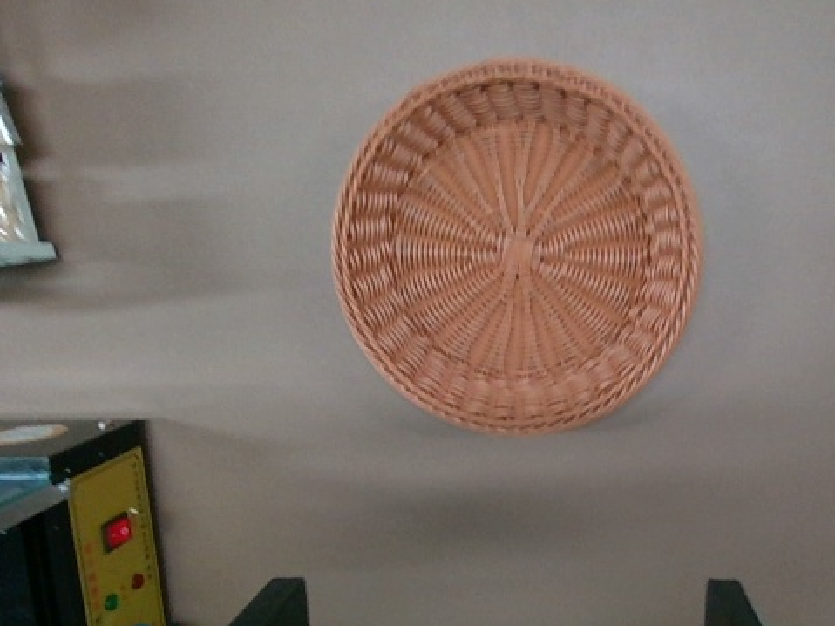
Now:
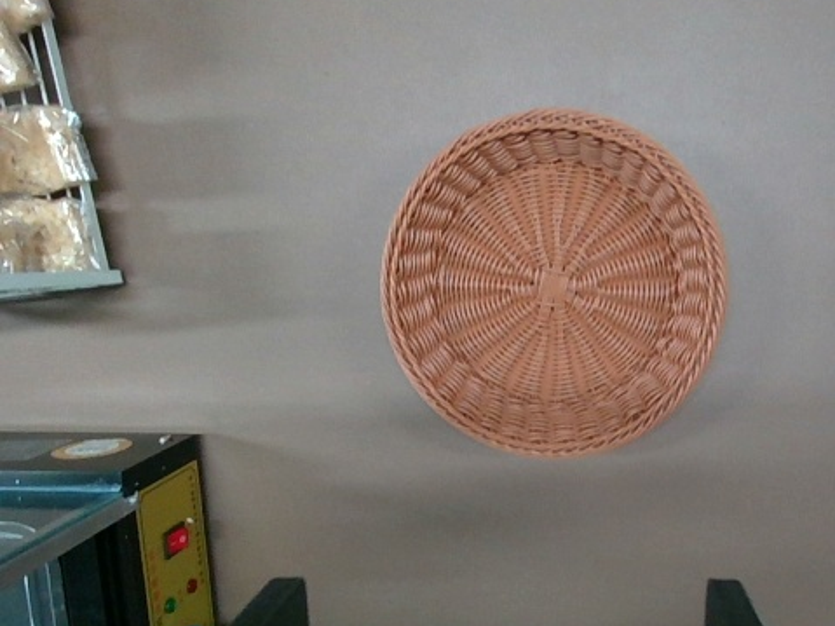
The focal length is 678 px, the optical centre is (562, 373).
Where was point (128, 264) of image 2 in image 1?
[60, 236]
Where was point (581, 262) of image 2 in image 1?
[546, 226]
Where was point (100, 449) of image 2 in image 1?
[31, 435]
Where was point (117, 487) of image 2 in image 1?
[45, 474]
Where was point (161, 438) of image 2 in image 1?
[100, 423]
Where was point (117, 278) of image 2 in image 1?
[49, 252]
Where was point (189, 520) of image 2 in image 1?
[132, 511]
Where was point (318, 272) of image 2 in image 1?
[267, 243]
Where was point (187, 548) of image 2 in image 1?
[131, 541]
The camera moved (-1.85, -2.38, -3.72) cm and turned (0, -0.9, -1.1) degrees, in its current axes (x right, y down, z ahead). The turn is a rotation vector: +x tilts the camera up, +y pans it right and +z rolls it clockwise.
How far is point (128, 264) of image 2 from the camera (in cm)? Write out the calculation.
Same point in image 1: (60, 236)
Lens distortion: small
Corrected for the turn = (60, 236) rotated by (0, 0.9, 1.1) degrees = (79, 228)
Shift in x = 79 - 128 = -49 px
Pixels from centre = 79 - 562 = -483 px
Depth = (focal length · move right - pixels from centre · move ahead) / shift = (678 · (-1.85) - (-483) · (-3.72)) / (-49) = (-1254.3 - 1796.76) / (-49) = -3051.06 / (-49) = 62.3 cm
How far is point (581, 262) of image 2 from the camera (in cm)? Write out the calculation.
Same point in image 1: (546, 226)
Lens distortion: small
Corrected for the turn = (546, 226) rotated by (0, 0.9, 1.1) degrees = (559, 226)
Shift in y = 226 - 262 = -36 px
Pixels from centre = 226 - 373 = -147 px
Depth = (focal length · move down - pixels from centre · move ahead) / shift = (678 · (-2.38) - (-147) · (-3.72)) / (-36) = (-1613.64 - 546.84) / (-36) = -2160.48 / (-36) = 60.0 cm
